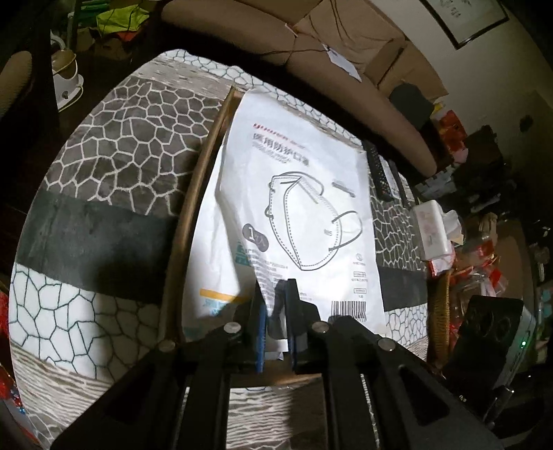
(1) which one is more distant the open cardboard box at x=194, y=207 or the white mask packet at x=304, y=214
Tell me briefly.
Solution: The white mask packet lies farther out.
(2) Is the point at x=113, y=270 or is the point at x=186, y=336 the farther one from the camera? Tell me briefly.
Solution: I'd go with the point at x=113, y=270.
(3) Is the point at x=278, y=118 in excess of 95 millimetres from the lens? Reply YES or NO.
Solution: YES
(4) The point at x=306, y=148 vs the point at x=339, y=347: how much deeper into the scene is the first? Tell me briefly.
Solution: 106 millimetres, approximately.
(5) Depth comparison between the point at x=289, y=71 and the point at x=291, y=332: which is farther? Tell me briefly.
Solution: The point at x=289, y=71 is the farther one.
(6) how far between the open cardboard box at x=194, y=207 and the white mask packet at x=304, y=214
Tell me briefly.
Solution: Looks like 75 millimetres.
